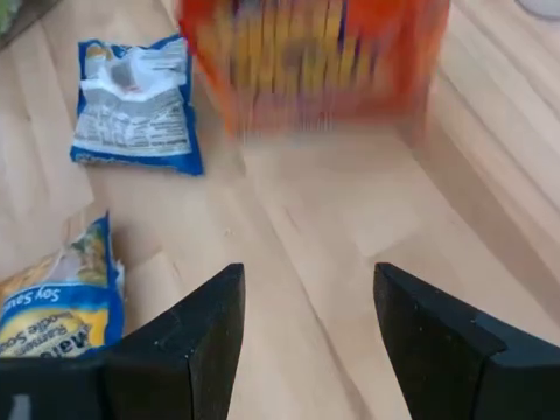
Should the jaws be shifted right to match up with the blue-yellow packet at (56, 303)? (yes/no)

no

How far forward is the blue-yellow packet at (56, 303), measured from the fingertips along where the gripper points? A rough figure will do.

roughly 14 cm

